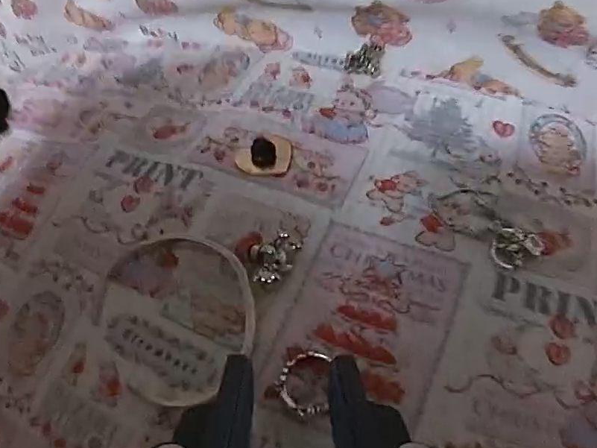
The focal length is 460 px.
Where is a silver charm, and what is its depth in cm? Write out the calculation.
Position in the image: (270, 257)
Opposite edges: (253, 269), (302, 245)
Size in the image = √((302 − 253)² + (269 − 245)²) = 55 px
True size ≈ 1.9 cm
Distance from the camera = focal length × true size ÷ size in the image = 460 × 1.9 ÷ 55 = 15.9 cm
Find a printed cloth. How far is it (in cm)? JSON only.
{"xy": [592, 19], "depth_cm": 13.4}
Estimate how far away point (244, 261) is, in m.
0.16
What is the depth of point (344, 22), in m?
0.20
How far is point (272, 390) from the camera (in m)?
0.14
